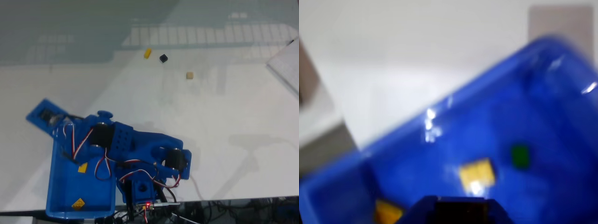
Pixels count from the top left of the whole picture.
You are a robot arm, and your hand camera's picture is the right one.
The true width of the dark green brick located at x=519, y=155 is 1.4 cm.
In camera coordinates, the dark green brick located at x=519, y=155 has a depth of 18.0 cm.
